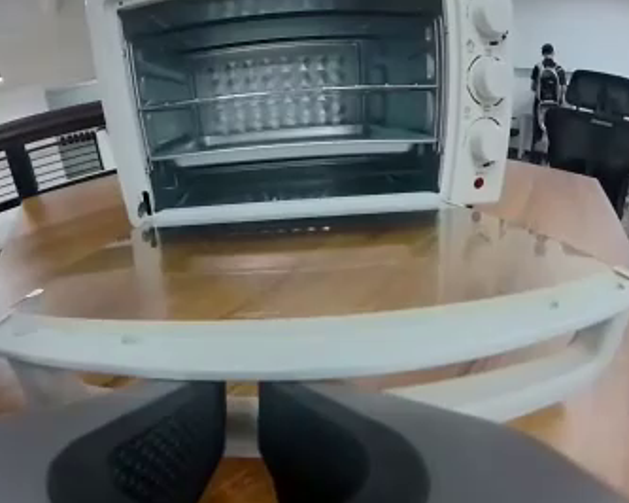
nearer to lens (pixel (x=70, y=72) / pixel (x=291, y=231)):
Pixel (x=291, y=231)
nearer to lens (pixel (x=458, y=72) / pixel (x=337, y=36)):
Pixel (x=458, y=72)
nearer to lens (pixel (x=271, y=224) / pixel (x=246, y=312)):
Pixel (x=246, y=312)
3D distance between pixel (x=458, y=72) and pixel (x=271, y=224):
24 centimetres
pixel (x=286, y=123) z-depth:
47 centimetres
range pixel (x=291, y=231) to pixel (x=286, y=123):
27 centimetres
